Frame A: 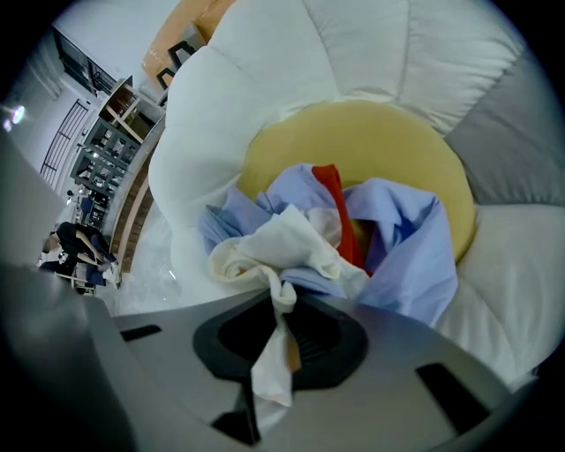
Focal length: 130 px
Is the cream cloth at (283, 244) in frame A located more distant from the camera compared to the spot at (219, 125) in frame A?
No.

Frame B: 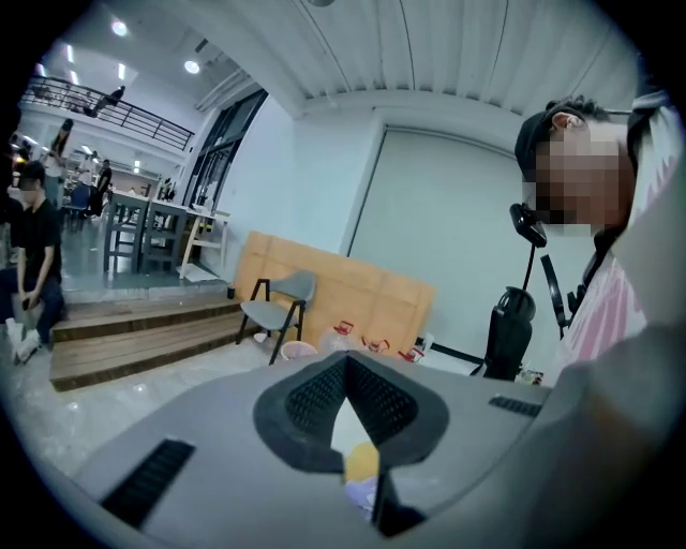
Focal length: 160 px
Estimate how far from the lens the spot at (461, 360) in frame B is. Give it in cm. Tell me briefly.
108.7 cm, roughly.

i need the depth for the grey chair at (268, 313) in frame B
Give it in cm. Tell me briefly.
I'd estimate 102.1 cm.

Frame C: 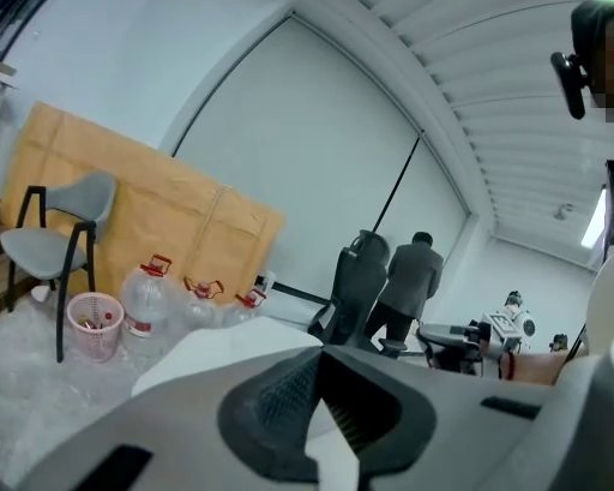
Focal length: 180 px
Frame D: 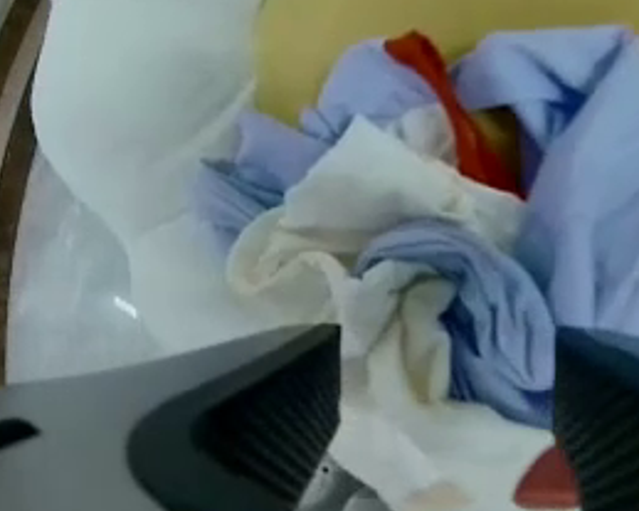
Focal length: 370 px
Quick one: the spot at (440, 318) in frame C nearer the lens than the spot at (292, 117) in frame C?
No.

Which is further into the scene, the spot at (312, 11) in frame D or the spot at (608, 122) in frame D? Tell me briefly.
the spot at (312, 11) in frame D

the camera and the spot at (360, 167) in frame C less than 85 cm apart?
No.

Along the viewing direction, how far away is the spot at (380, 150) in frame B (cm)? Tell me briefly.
That's 125.8 cm.

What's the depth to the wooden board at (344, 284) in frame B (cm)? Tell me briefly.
The depth is 118.8 cm.

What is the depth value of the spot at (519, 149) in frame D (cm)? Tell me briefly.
The spot at (519, 149) in frame D sits about 13.2 cm away.

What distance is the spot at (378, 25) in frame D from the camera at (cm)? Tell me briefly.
The camera is 18.0 cm from the spot at (378, 25) in frame D.

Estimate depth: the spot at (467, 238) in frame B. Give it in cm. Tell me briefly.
The spot at (467, 238) in frame B sits about 104.9 cm away.

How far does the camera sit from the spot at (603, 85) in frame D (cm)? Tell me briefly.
Maybe 9.5 cm.

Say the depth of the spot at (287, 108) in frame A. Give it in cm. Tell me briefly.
Looks like 18.8 cm.

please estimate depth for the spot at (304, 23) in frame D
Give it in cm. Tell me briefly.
Roughly 21.1 cm from the viewpoint.

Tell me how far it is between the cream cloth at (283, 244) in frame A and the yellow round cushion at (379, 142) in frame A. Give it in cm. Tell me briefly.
Approximately 15.7 cm.

